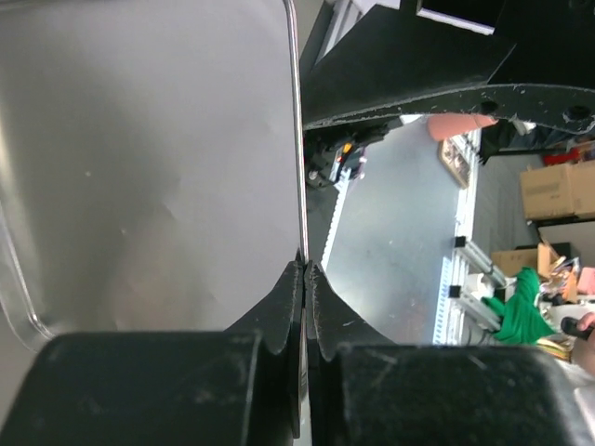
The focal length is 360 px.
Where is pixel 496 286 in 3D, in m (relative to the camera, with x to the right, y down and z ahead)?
(0.537, 0.174, 0.995)

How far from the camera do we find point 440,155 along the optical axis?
887 millimetres

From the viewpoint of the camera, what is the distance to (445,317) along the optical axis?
2.629 ft

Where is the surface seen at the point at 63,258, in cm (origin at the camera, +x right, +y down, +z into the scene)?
(-13.1, 1.9, 19.8)

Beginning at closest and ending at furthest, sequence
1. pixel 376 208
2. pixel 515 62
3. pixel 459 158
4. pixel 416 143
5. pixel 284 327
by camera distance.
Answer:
pixel 284 327 → pixel 515 62 → pixel 376 208 → pixel 416 143 → pixel 459 158

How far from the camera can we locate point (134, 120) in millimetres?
168

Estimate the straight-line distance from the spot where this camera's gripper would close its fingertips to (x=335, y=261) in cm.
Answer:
43.4

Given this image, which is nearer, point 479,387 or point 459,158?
point 479,387

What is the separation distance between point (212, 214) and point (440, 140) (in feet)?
2.773

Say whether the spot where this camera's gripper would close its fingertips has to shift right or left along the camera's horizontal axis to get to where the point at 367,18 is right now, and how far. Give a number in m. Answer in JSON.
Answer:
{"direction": "right", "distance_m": 0.027}

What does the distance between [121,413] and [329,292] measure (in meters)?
0.083

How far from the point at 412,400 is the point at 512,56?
0.145 m

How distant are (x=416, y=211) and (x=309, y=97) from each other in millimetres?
679

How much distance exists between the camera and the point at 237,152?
0.157 m

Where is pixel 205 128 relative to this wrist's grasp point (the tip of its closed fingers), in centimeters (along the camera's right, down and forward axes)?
(-4.4, -6.1, 1.1)

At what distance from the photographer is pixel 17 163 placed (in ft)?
0.609

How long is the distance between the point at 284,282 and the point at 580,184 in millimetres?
4800

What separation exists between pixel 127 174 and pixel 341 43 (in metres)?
0.116

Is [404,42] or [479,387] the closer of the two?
[479,387]

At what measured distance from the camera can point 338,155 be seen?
59.9 centimetres

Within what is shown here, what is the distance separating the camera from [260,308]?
0.312 ft

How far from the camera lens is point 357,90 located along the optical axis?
0.137 m

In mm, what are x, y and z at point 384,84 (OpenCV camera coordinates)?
(31, -52, 135)

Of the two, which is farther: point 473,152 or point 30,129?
point 473,152

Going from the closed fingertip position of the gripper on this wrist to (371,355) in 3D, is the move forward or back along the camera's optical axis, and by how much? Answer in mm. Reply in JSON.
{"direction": "back", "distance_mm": 117}

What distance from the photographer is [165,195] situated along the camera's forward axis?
0.171 meters

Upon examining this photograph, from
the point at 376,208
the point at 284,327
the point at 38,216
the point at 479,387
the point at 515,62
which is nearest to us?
the point at 479,387
